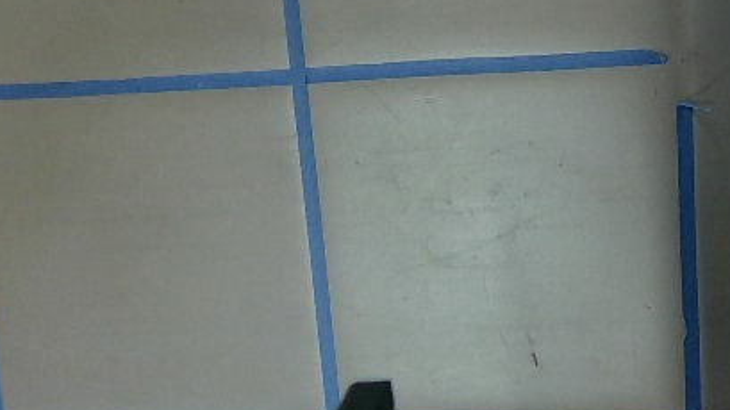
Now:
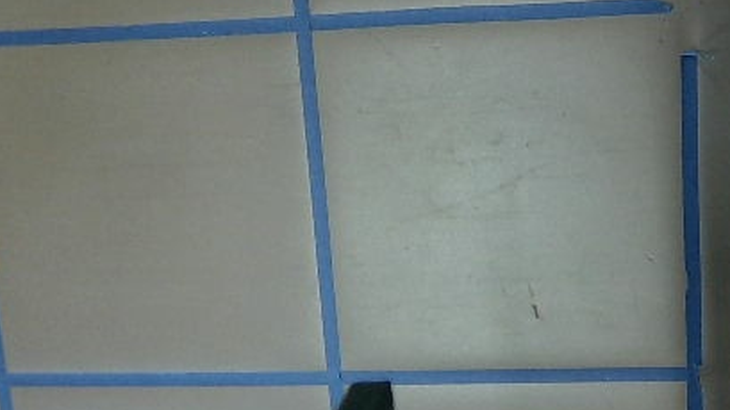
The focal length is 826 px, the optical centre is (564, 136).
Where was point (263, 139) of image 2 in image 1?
[260, 191]
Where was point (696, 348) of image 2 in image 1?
[695, 394]
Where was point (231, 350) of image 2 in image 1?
[230, 399]
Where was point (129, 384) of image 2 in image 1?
out of view
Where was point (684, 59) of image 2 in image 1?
[680, 110]
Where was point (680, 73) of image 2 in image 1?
[676, 124]
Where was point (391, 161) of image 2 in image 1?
[389, 212]
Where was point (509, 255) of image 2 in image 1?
[507, 304]
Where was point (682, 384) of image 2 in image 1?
out of view
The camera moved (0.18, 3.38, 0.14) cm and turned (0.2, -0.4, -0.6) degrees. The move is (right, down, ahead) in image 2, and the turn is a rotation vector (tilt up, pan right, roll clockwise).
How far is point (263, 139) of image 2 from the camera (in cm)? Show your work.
Same point in image 1: (260, 191)
Lens distortion: small
Corrected for the turn = (260, 191) rotated by (-0.2, 0.4, 0.6) degrees = (266, 191)
Parallax in y = 191 − 139 = 52 px
Pixels from centre = 191 − 136 = 55 px
Depth = (focal length × move down − pixels from centre × move ahead) ÷ parallax = (826 × 3.38 − 55 × 0.14) ÷ 52 = (2791.88 − 7.7) ÷ 52 = 2784.18 ÷ 52 = 53.5 cm
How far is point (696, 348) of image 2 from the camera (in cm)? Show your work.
Same point in image 1: (695, 394)
Lens distortion: small
Corrected for the turn = (695, 394) rotated by (-0.2, 0.4, 0.6) degrees = (698, 399)
Parallax in y = 399 − 348 = 51 px
Pixels from centre = 399 − 136 = 263 px
Depth = (focal length × move down − pixels from centre × move ahead) ÷ parallax = (826 × 3.38 − 263 × 0.14) ÷ 51 = (2791.88 − 36.82) ÷ 51 = 2755.06 ÷ 51 = 54.0 cm
